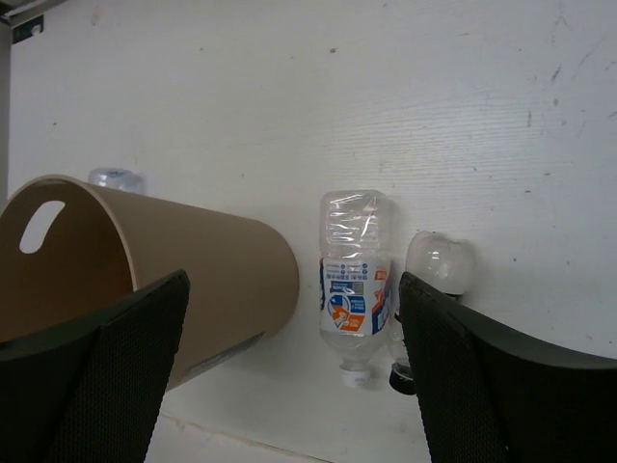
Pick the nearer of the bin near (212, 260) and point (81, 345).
point (81, 345)
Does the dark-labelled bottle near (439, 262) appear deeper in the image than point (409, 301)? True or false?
true
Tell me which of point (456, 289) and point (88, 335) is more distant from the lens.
point (456, 289)
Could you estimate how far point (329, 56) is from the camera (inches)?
17.7
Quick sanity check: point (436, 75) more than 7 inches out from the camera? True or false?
true
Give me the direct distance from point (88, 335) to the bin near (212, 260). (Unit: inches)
8.7
